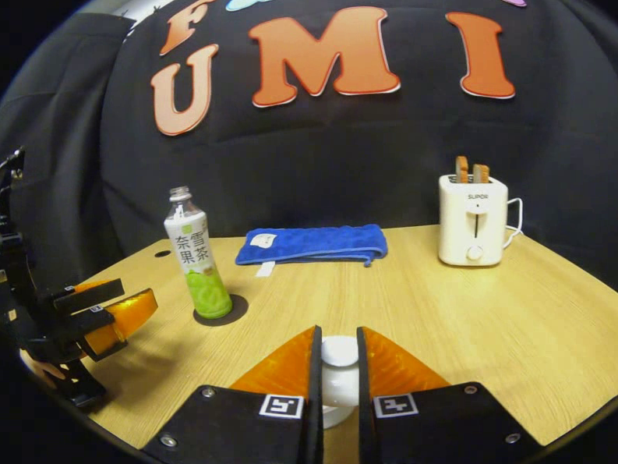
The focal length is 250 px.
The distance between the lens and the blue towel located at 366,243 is 0.532 metres.
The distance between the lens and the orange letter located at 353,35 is 0.483 metres.
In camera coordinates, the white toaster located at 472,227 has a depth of 0.386 metres.
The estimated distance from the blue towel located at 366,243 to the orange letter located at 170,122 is 0.702 metres.
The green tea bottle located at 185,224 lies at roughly 0.267 metres from the camera.
